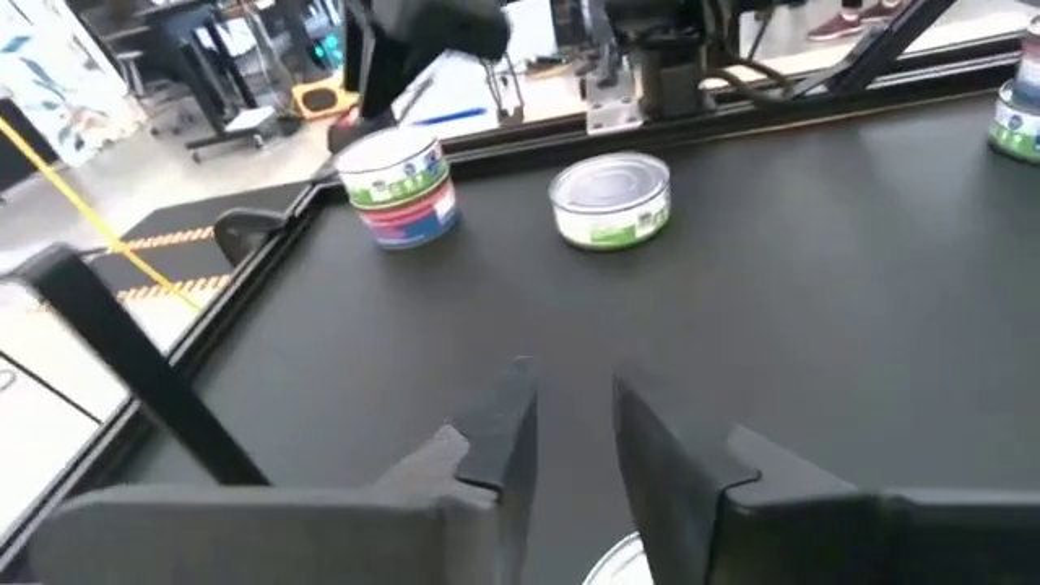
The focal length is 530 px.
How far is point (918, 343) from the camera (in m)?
0.25
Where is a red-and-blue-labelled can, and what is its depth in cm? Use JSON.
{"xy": [407, 226], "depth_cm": 42.4}
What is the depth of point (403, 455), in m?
0.27
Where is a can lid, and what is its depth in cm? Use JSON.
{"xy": [611, 181], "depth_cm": 38.2}
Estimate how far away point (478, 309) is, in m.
0.35
